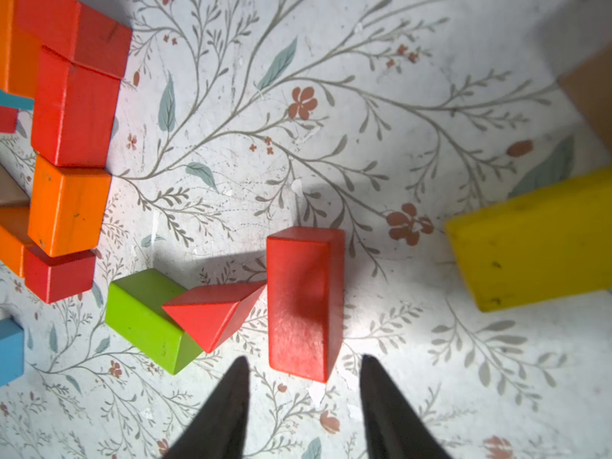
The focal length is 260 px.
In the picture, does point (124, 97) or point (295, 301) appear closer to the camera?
point (295, 301)

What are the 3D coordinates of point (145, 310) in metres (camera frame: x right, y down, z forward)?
(-0.093, 0.043, 0.151)

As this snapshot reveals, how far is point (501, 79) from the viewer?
98mm

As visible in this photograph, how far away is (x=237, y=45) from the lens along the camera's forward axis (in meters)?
0.137

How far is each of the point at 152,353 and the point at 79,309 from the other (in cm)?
13.3

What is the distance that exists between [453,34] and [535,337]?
0.397 ft

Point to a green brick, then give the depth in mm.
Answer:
[144, 318], 152 mm

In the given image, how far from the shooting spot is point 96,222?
7.69 inches

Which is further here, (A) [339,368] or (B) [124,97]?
(B) [124,97]

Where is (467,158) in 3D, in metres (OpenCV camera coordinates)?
(0.067, -0.028, 0.106)

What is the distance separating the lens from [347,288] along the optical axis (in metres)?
0.134

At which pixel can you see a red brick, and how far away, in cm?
(303, 302), 11.1 cm

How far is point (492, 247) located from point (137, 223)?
8.27 inches

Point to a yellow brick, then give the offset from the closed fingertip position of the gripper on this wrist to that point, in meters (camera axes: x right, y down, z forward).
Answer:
[564, 230], offset (0.079, -0.049, -0.017)

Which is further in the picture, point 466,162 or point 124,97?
point 124,97

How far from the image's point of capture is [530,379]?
11.0 cm

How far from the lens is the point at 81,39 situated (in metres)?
0.143

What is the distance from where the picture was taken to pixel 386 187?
4.72 inches

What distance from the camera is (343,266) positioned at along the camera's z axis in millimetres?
130

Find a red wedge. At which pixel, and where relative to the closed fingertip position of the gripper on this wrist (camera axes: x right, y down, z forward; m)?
(210, 314), offset (-0.051, -0.008, 0.038)

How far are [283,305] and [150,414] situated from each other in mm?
186
